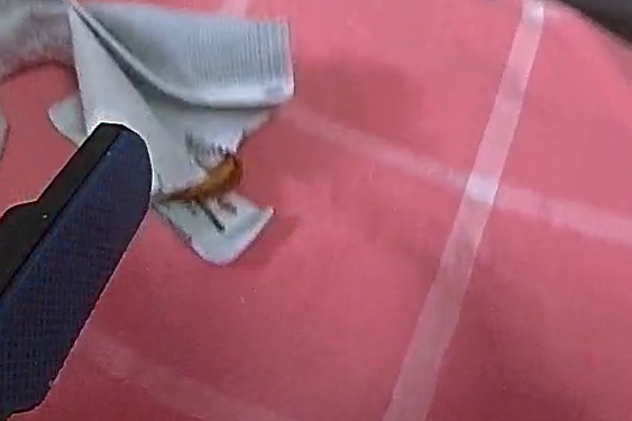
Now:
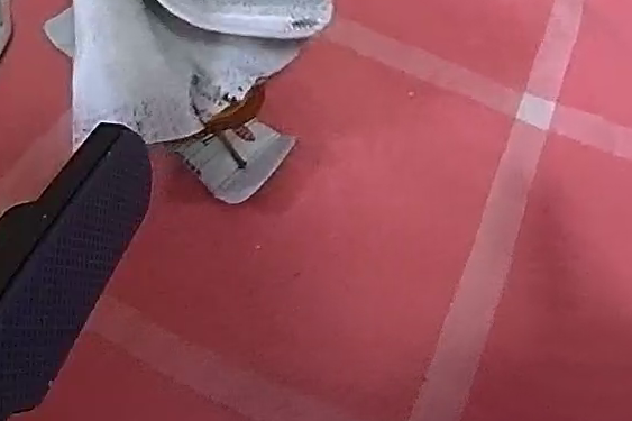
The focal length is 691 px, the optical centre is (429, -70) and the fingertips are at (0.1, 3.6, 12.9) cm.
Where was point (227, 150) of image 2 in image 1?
[210, 219]
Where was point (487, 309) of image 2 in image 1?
[441, 348]
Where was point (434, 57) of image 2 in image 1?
[391, 144]
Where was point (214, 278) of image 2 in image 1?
[198, 322]
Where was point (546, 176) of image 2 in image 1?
[491, 241]
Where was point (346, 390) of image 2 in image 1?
[318, 413]
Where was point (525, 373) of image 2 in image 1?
[478, 400]
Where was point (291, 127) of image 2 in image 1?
[267, 201]
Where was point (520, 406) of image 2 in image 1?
out of view
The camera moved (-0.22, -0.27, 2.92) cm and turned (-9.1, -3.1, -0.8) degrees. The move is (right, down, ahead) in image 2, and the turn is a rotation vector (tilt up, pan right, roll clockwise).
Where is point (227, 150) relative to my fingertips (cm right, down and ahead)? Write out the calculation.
Same point in image 1: (210, 219)
Lens distortion: too large to triangulate
Depth ≈ 15.3 cm
Right of the camera ≈ -4.8 cm
Down from the camera ≈ 5.2 cm
From the fingertips = (right, down, depth) - fingertips = (-4.8, 5.2, 15.3) - (0.1, 3.6, 12.9) = (-4.9, 1.6, 2.4) cm
Between the fingers? no
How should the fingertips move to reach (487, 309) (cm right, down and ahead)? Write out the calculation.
Same point in image 1: (441, 348)
Lens distortion: too large to triangulate
Depth ≈ 13.1 cm
Right of the camera ≈ 1.2 cm
Down from the camera ≈ 8.1 cm
From the fingertips = (right, down, depth) - fingertips = (1.2, 8.1, 13.1) - (0.1, 3.6, 12.9) = (1.1, 4.5, 0.2) cm
Between the fingers? no
